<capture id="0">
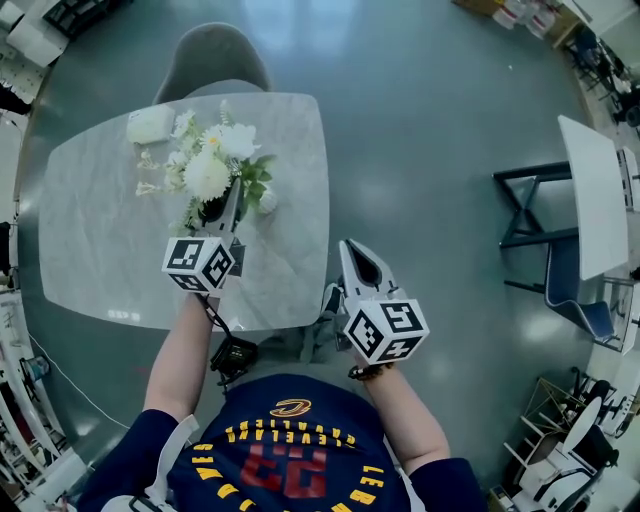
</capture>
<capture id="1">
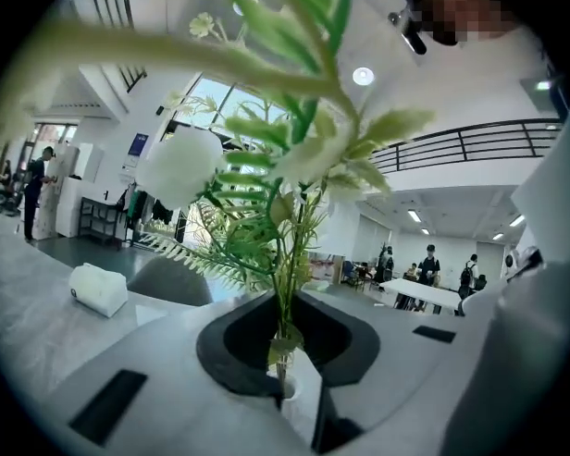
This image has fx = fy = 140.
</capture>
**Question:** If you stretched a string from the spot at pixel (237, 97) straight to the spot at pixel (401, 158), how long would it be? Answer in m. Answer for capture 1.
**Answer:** ~4.42 m

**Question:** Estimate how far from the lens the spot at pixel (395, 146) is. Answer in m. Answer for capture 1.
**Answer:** I'd say 2.69 m.

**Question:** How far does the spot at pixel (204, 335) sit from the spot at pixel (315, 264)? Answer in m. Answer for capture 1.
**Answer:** About 3.15 m, straight-line.

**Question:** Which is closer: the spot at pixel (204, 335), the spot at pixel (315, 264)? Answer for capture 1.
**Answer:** I'd say the spot at pixel (204, 335).

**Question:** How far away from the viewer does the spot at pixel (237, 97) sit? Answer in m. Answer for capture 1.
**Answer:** Depth: 2.70 m.

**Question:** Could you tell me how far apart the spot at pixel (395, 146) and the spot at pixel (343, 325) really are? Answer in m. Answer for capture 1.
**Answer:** Around 4.36 m.

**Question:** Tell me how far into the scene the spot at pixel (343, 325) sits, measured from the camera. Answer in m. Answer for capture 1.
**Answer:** 0.10 m, roughly.

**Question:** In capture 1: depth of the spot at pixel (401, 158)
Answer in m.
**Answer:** 2.61 m.

